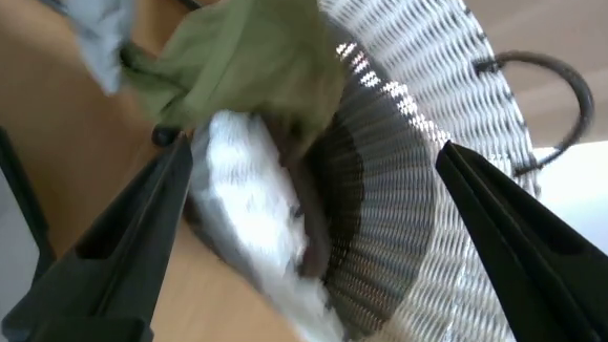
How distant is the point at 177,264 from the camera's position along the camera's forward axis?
0.600 m

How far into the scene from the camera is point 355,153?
0.584 m

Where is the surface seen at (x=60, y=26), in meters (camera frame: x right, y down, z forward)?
(-0.404, -0.239, 0.540)

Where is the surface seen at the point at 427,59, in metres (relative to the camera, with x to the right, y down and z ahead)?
(0.149, -0.135, 0.411)

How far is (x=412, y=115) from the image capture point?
0.481m

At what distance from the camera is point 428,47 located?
39.9 centimetres

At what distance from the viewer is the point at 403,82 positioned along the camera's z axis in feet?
1.504

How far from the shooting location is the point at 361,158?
58.3 centimetres

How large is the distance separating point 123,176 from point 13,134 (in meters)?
0.171

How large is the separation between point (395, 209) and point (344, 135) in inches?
5.74

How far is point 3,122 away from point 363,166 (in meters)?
0.579

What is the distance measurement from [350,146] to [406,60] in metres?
0.190

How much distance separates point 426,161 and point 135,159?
492 mm

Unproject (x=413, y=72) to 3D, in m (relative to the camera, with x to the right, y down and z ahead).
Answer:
(0.140, -0.126, 0.438)

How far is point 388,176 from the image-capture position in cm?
55.3

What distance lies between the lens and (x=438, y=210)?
481 mm

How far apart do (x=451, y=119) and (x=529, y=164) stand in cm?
10.3

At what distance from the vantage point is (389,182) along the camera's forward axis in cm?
55.3
